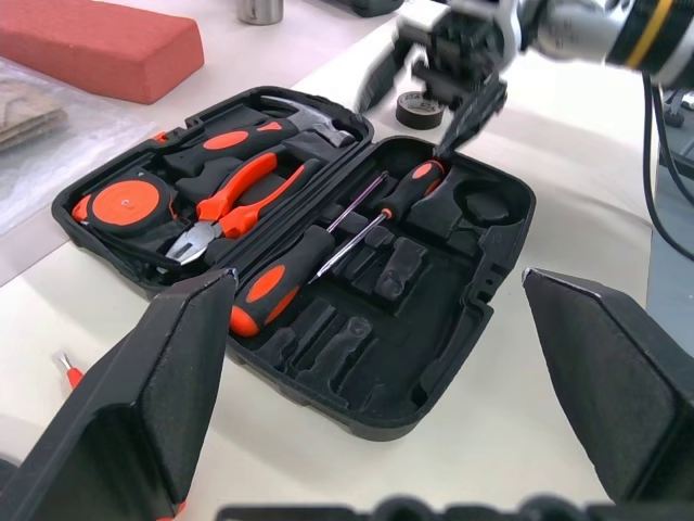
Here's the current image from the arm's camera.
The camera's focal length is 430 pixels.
Along the viewing direction, how far away is the surface at (x=490, y=200)?
Options: 348 mm | 673 mm | 179 mm
348 mm
In this photo, does the surface at (x=348, y=194) lie less than 650 mm from the point the shot was taken from?
Options: No | Yes
Yes
How far apart are the surface at (x=145, y=457) and the surface at (x=475, y=91) in real space, point to point?
Options: 2568 mm | 639 mm | 1281 mm | 318 mm
318 mm
From this vantage point, how far off is the surface at (x=450, y=53)?
Options: 321 mm | 193 mm
321 mm
Tell me which of the surface at (x=413, y=43) and the surface at (x=591, y=313) is more distant from the lens.
Options: the surface at (x=591, y=313) | the surface at (x=413, y=43)
the surface at (x=413, y=43)
